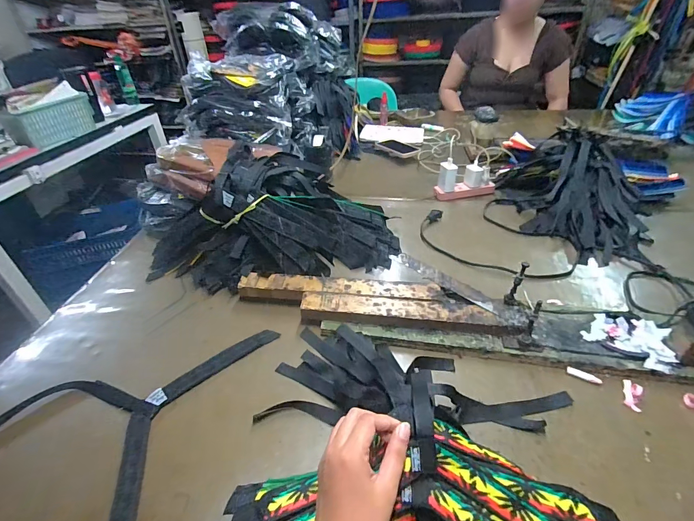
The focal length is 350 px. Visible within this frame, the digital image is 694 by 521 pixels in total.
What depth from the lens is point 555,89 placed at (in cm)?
170.9

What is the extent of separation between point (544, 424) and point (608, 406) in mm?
92

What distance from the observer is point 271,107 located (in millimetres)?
851

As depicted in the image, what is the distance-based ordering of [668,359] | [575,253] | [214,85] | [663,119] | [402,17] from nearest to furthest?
[668,359] < [575,253] < [214,85] < [663,119] < [402,17]

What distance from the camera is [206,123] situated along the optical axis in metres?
0.85

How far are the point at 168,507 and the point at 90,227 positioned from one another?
2111 mm

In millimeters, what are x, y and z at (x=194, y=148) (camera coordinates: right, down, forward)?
(-348, -254, 770)

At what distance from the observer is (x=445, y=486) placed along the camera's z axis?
33.3 cm

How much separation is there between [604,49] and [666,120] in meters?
1.39

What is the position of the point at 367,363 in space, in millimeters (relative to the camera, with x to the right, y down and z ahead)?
(25, 139, 475)

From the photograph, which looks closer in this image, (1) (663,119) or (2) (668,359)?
(2) (668,359)

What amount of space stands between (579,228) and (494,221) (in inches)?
6.03

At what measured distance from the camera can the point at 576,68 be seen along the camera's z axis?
7.612 ft

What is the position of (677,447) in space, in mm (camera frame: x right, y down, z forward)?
(363, 207, 415)

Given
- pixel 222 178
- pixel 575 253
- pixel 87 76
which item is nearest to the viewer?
pixel 222 178

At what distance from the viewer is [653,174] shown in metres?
0.83

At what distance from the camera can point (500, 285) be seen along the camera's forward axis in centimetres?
64.0

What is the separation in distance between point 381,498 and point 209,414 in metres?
0.24

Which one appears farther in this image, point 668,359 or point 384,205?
point 384,205

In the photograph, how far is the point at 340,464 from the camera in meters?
0.30

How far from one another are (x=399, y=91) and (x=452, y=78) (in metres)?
0.91

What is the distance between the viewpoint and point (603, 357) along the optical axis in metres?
0.49

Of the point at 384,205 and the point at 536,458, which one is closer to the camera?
the point at 536,458
